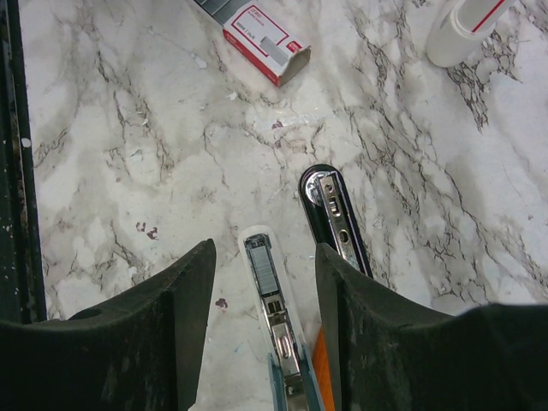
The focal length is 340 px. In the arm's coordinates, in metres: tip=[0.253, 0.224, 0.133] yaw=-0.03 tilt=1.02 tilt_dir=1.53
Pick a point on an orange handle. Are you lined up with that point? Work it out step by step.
Orange handle: pixel (320, 363)
Spot straight below the gripper: (267, 254)
Error right in the picture ≈ 0.036 m
Error up in the picture ≈ -0.079 m
Picture right, in the arm's axes = (cos(yaw), sin(yaw)) = (cos(-0.03), sin(-0.03)) = (1.000, -0.030)
Picture up, in the arm's axes = (-sin(yaw), cos(yaw)) = (0.030, 1.000)
Move = error right × picture right + error up × picture up = 0.036 × (1.000, -0.030) + (-0.079) × (0.030, 1.000) = (0.034, -0.080) m
Target = tip + move = (0.253, 0.224) + (0.034, -0.080) = (0.287, 0.144) m
Length of the move = √(0.034² + (-0.080)²) = 0.087 m
Lined up (within 0.02 m)? 0.087 ≥ 0.02, so no
